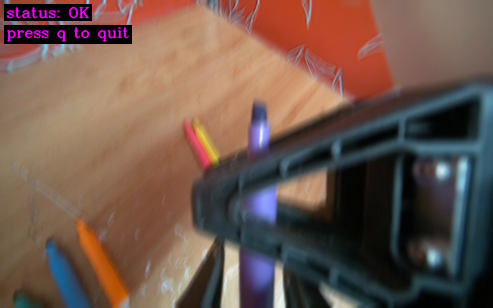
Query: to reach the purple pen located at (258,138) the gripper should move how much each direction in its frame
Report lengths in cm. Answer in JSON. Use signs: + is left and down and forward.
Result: {"left_cm": -0.4, "down_cm": -6.0, "forward_cm": 0.2}
